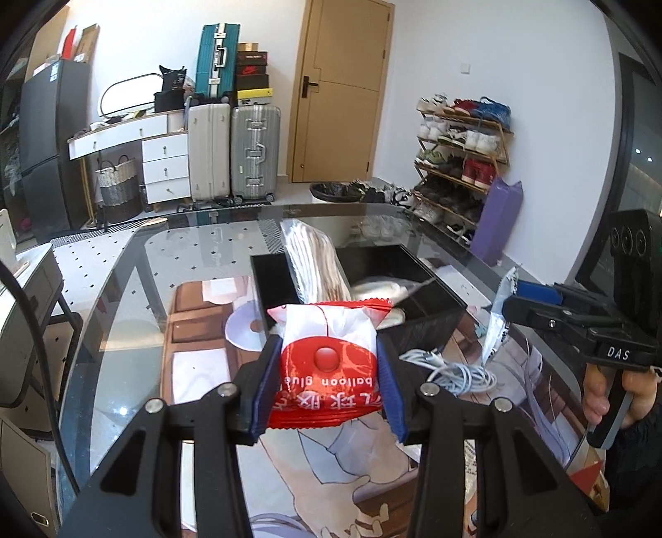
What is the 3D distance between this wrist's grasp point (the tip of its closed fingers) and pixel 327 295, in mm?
70

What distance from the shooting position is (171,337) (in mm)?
224

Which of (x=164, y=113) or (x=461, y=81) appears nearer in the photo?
(x=164, y=113)

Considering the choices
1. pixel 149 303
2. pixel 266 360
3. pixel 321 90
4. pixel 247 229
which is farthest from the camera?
pixel 321 90

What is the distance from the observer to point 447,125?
1.373m

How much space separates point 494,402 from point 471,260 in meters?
0.468

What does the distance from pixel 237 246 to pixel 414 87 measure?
2.297 m

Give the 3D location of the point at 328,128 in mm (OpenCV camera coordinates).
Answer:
(-10, -1392, 2137)

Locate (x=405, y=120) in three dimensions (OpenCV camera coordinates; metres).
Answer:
(0.701, -1.436, 1.974)

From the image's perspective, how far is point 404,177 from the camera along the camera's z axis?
2197 millimetres

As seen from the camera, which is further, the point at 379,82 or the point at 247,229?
the point at 379,82

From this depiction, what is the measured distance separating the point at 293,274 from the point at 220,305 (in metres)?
0.125

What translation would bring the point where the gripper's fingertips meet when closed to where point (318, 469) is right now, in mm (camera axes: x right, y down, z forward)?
(-8, 106, 15)

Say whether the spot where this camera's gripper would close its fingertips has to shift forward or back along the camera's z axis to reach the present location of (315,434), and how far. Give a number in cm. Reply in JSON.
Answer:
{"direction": "forward", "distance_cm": 4.0}

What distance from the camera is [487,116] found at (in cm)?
103.8

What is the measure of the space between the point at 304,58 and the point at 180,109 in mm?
1166

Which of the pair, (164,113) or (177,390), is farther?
(164,113)

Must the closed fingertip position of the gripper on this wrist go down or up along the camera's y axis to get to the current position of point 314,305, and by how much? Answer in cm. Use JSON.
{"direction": "up", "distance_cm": 2.0}

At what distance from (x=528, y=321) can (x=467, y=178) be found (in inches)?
60.17

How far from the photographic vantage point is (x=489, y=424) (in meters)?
0.060

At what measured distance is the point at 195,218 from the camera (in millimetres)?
488

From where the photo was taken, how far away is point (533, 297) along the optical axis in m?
0.171

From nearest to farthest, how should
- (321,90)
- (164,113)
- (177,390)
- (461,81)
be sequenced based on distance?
(177,390) < (164,113) < (461,81) < (321,90)

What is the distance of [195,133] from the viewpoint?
1325 mm

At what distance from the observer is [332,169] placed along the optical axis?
2.421 metres

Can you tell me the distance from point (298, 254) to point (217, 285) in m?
0.160

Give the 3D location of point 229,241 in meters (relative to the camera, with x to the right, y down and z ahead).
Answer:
(-0.173, -0.058, 0.413)
